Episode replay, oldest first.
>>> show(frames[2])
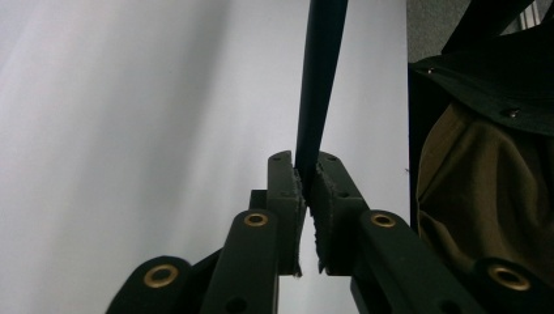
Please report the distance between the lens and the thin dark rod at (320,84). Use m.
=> Looks like 0.075 m.
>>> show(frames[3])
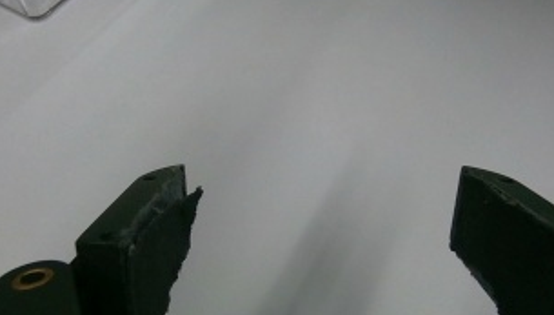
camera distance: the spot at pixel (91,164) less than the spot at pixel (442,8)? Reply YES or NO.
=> YES
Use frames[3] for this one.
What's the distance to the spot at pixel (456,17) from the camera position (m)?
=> 0.252 m.
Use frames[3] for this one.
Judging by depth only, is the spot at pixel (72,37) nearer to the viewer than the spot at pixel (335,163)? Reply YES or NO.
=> NO
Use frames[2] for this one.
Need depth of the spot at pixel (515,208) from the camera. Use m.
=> I'd estimate 0.257 m.
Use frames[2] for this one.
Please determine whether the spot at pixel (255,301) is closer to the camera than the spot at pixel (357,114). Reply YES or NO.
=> YES
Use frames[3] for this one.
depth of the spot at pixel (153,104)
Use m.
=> Estimated at 0.217 m.
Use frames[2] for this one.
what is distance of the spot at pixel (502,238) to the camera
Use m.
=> It's 0.254 m away.
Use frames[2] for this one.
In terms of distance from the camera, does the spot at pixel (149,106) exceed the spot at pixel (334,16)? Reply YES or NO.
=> YES
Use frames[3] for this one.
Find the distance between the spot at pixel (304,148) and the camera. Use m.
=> Somewhere near 0.205 m.
